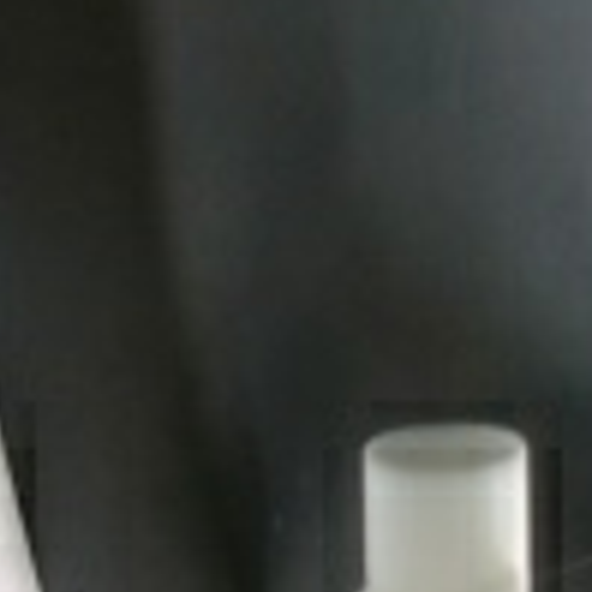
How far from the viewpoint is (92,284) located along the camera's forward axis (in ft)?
0.459

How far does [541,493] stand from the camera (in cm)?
15.1

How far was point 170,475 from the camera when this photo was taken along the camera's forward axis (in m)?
0.154

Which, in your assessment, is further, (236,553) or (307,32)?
(236,553)

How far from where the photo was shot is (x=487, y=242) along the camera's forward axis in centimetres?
13.4

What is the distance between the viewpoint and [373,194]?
132mm

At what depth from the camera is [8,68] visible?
12.8cm

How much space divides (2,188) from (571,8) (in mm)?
78

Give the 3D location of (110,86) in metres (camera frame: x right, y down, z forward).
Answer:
(-0.024, -0.016, 0.128)

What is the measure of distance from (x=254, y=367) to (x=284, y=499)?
0.054 feet

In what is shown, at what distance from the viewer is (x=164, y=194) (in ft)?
0.439

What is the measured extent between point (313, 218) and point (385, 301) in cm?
1.3

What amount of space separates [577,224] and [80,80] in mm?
69

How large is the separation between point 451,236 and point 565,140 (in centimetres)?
1.8

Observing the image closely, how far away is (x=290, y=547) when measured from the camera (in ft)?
0.520

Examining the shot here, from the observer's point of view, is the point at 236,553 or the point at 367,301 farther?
the point at 236,553

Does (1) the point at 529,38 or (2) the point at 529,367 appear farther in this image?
(2) the point at 529,367

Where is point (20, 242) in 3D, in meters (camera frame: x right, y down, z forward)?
(-0.039, -0.004, 0.138)

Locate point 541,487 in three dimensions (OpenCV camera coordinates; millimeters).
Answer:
(40, 18, 151)

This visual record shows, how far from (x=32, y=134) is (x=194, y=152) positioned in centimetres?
2.1

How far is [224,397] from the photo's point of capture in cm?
14.7
